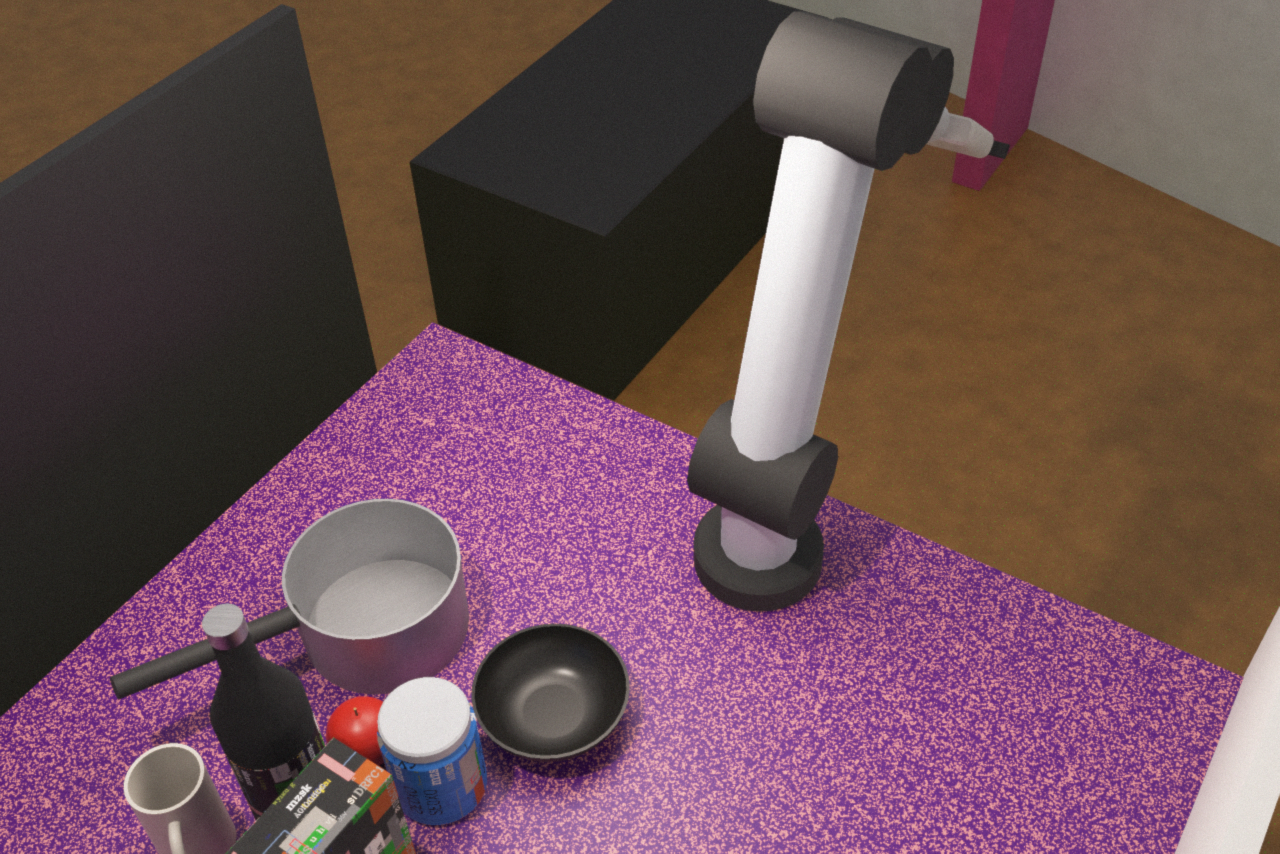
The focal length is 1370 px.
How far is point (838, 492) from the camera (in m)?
2.574
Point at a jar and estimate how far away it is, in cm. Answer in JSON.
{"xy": [432, 750], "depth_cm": 114.0}
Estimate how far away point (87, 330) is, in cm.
139.8
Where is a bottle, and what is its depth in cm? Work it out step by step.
Location: (258, 712)
Edge pixels: (211, 724), (301, 683)
Apparent size = sqrt((301 - 211)^2 + (724 - 683)^2) = 99 px
True size ≈ 7.4 cm
Distance from the camera = focal length * true size / apparent size = 1370 * 7.4 / 99 = 102.4 cm
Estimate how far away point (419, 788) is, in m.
1.171
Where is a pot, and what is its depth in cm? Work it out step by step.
Location: (355, 595)
Edge pixels: (330, 681), (420, 506)
Apparent size = sqrt((420 - 330)^2 + (681 - 506)^2) = 197 px
True size ≈ 19.0 cm
Distance from the camera = focal length * true size / apparent size = 1370 * 19.0 / 197 = 132.1 cm
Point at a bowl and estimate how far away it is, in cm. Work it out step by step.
Location: (550, 692)
Edge pixels: (497, 744), (603, 639)
Apparent size = sqrt((603 - 497)^2 + (744 - 639)^2) = 149 px
True size ≈ 14.0 cm
Distance from the camera = focal length * true size / apparent size = 1370 * 14.0 / 149 = 128.7 cm
